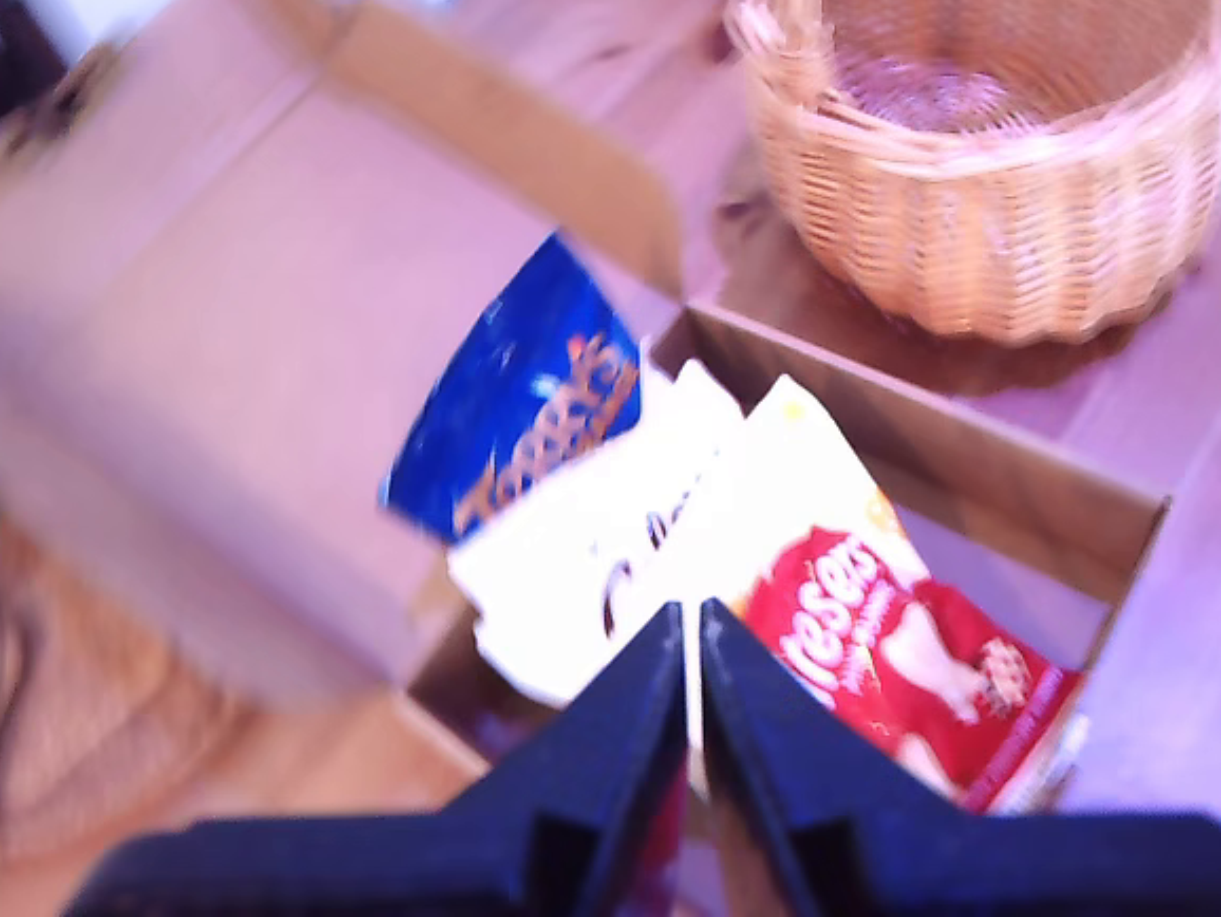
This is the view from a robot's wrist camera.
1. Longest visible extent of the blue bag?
About 0.105 metres, I think.
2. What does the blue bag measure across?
My estimate is 0.057 metres.
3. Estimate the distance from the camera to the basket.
0.500 metres or so.
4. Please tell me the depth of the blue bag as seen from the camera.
Close to 0.342 metres.
